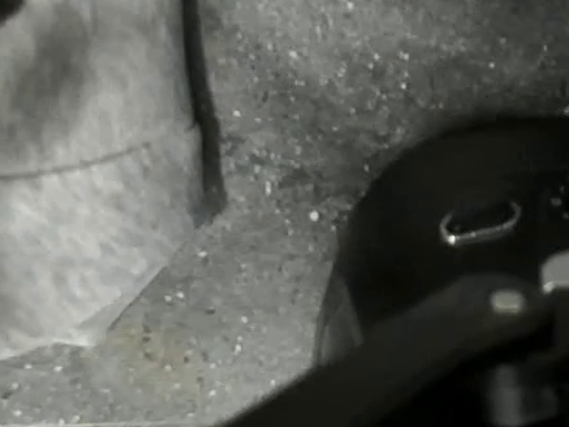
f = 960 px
* **extra depth of point column 158, row 284 over point column 399, row 322:** 9 inches.
* **range to point column 280, row 362:** 14 inches.
* **which nearer point column 380, row 143 vs point column 87, row 408:** Point column 380, row 143.
* **distance from camera to point column 488, row 182:** 10 inches.
* **distance from camera to point column 283, row 363:** 14 inches.
* **est. distance point column 158, row 284 to point column 380, row 143:** 4 inches.
